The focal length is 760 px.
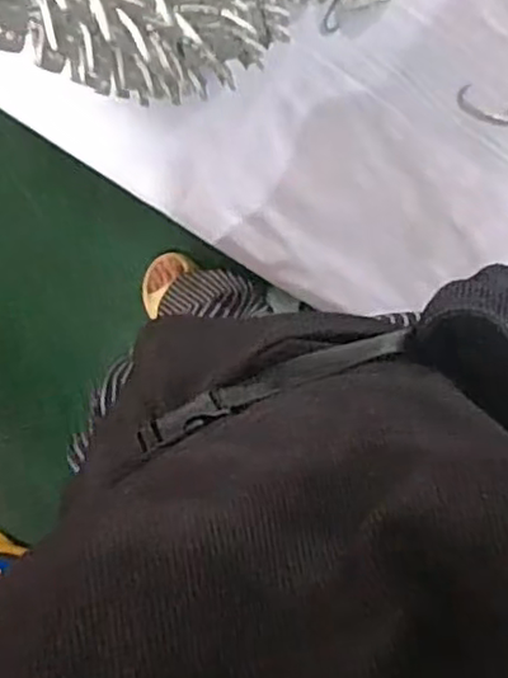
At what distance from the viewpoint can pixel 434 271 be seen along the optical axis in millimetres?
680

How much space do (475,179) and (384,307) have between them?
138 mm

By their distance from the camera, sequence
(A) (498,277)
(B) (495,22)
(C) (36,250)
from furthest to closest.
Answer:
(C) (36,250) > (B) (495,22) > (A) (498,277)

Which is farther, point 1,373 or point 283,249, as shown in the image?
point 1,373

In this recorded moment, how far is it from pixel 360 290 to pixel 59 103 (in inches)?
12.30

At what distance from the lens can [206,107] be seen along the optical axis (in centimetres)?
65.3

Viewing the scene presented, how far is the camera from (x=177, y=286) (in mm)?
1296

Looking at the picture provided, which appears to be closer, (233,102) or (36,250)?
(233,102)

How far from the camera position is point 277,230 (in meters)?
0.683

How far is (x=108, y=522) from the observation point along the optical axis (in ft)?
0.709

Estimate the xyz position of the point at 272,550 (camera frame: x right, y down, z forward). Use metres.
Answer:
(0.005, 0.056, 0.200)

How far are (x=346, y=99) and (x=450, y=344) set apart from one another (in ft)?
0.989

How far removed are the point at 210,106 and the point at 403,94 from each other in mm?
166

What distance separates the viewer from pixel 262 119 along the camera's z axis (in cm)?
65.6

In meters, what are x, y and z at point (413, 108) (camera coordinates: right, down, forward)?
(0.138, -0.199, 0.653)

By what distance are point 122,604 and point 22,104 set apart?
1.938ft

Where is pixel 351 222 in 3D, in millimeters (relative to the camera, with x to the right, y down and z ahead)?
(88, -104, 680)

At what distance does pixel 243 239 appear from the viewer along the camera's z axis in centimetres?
69.0

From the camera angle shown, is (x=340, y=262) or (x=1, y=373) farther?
(x=1, y=373)

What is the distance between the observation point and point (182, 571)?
0.193 m

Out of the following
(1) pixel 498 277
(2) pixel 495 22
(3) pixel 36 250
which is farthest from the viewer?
(3) pixel 36 250

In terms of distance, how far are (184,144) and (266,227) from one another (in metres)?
0.102

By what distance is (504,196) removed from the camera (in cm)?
66.2
